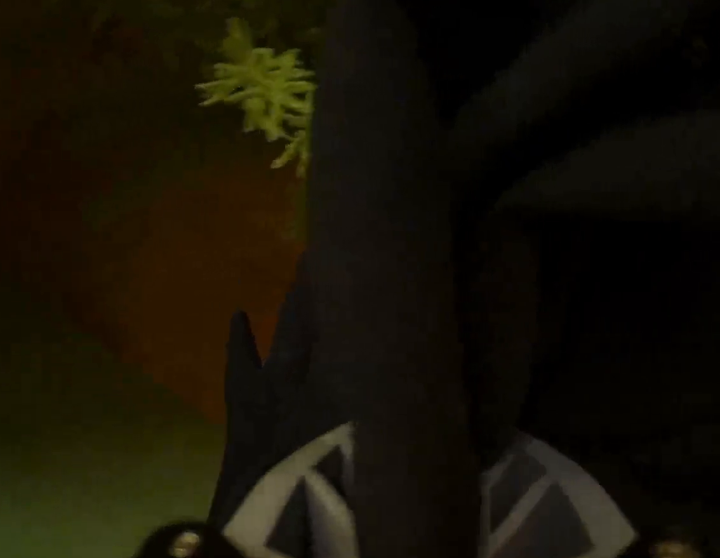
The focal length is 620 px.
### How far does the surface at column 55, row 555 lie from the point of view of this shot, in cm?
Around 31.7 cm.

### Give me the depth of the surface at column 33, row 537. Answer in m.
Around 0.317 m.

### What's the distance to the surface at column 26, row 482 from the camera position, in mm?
Around 339 mm.

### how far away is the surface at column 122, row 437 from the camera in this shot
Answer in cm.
Around 41.3 cm.

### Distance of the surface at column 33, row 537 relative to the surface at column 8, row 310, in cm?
Around 17.5 cm.

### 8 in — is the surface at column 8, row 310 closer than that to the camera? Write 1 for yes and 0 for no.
0

